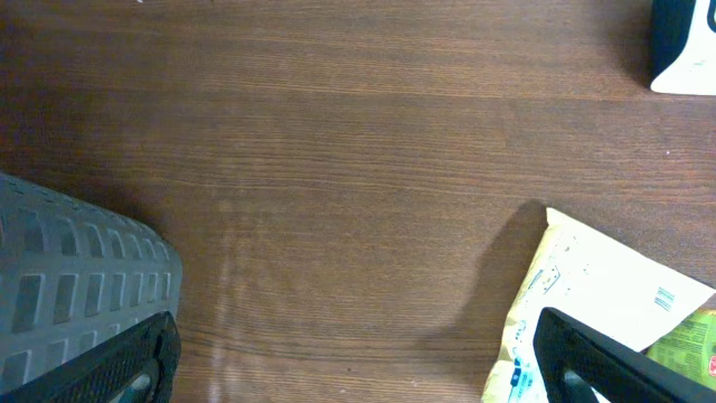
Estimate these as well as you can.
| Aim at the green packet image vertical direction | Down. |
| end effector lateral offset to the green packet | Right by 26.0 centimetres. |
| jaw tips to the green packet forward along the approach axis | 13.6 centimetres. |
